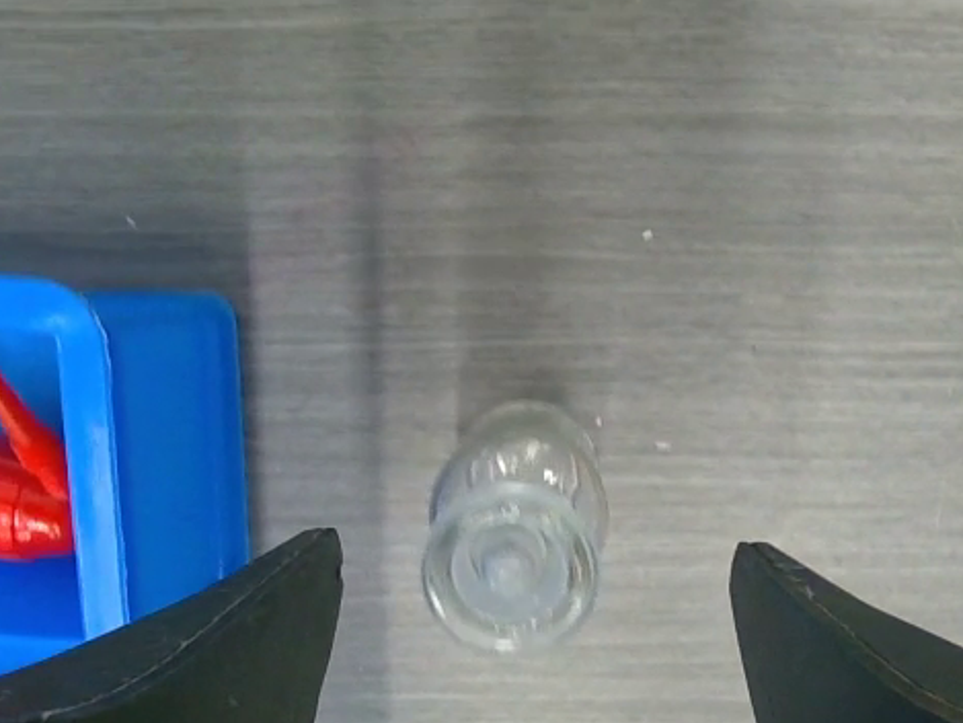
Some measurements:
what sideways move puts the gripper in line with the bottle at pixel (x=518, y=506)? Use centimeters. Left: 0.3 cm.
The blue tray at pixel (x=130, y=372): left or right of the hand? Left.
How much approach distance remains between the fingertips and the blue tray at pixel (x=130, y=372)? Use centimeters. 4.7 cm.
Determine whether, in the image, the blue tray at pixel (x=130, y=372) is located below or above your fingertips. Above.
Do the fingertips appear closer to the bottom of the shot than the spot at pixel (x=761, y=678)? No.
